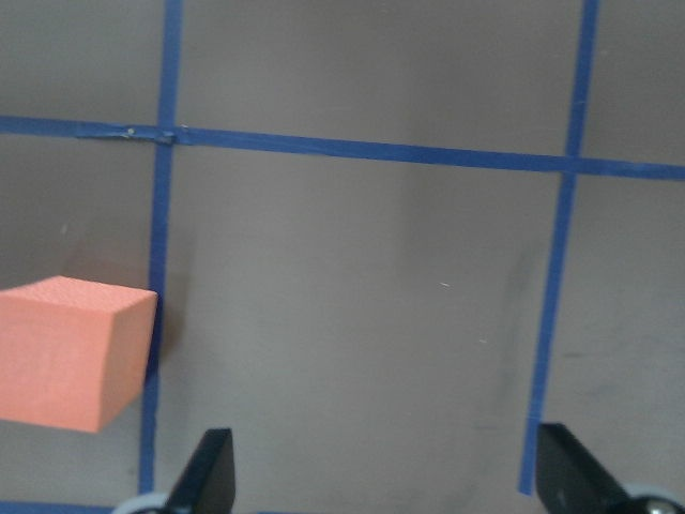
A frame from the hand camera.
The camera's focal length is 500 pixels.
Input: What's the depth to point (135, 324)? Tell me briefly.
Output: 10.7 in, roughly.
Input: How far does the camera sit from point (294, 388)? Answer in a sentence.
Output: It's roughly 12.2 in from the lens.
Input: distance from point (202, 306) to point (135, 324)? Tell me briefly.
Output: About 1.6 in apart.
Input: Is point (444, 346) nearer than 6 in to the camera or not?
Output: no
Input: In three-dimensional space, how far apart are point (31, 262) and point (91, 187)? Tell me briefly.
Output: roughly 2.3 in
Input: Point (91, 187) is how far from the camera? Tell me briefly.
Output: Looks like 11.4 in.
Input: Say the depth of point (202, 306). Tell me briefly.
Output: Maybe 11.8 in.
Input: Estimate the distance between the camera and point (344, 236). Answer in a sentence.
Output: The depth is 11.8 in.
